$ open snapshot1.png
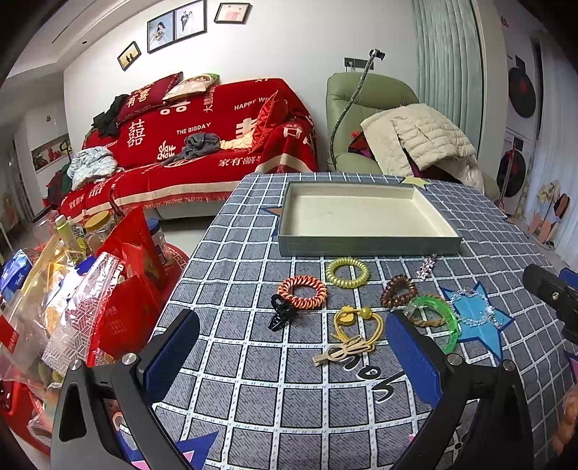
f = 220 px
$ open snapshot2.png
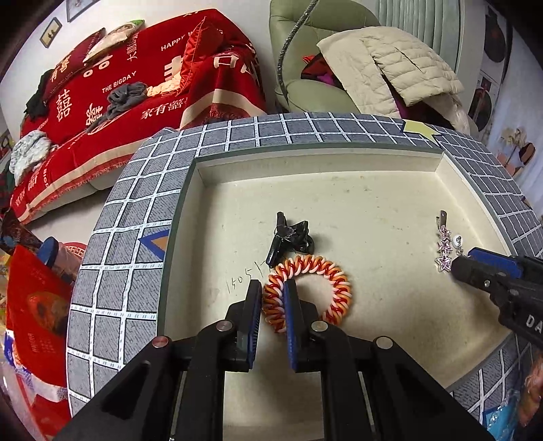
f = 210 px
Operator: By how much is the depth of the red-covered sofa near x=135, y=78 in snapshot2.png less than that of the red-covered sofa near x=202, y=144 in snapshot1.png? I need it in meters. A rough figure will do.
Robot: 0.45 m
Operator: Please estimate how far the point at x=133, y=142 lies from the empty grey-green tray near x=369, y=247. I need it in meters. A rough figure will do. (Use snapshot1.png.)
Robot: 2.21 m
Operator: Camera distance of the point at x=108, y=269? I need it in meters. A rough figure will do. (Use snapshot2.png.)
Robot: 0.15 m
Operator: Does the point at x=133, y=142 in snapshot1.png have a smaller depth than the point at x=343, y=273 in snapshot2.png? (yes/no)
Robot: no
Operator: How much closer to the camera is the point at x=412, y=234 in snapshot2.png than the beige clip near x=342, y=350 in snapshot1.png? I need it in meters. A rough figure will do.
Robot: 0.04 m
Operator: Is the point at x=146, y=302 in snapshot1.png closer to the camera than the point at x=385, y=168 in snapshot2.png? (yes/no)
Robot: no
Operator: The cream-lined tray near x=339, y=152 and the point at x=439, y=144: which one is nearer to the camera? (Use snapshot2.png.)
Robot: the cream-lined tray near x=339, y=152
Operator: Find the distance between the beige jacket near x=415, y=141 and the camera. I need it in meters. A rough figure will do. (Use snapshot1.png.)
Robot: 0.71 m
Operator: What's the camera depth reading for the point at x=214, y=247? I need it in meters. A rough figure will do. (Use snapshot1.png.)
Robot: 0.34 m
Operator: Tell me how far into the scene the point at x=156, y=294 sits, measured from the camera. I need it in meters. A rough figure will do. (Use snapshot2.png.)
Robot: 0.14 m
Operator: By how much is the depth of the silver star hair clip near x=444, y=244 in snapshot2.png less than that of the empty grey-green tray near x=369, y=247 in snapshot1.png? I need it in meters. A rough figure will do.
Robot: 0.16 m
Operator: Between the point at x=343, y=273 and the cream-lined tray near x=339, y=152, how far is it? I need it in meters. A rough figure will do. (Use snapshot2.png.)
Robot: 0.12 m
